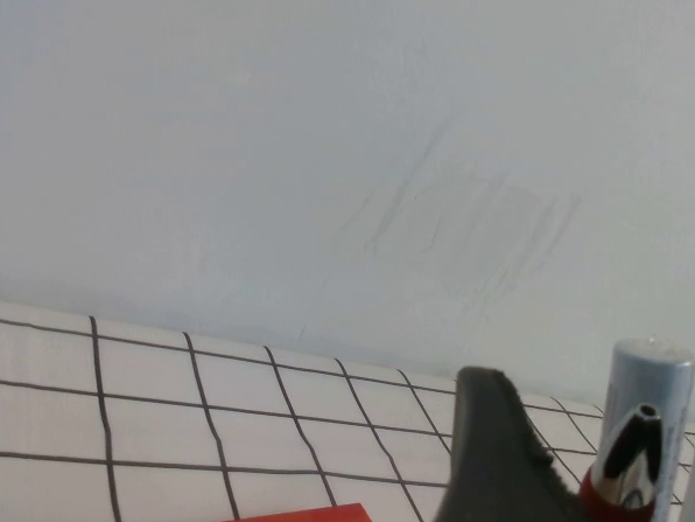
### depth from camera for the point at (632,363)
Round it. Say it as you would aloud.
thirteen centimetres

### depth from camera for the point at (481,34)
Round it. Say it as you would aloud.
thirty-four centimetres

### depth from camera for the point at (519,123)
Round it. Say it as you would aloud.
thirty-seven centimetres

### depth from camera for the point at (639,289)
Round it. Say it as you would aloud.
forty-seven centimetres

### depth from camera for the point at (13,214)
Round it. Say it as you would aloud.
thirty-one centimetres

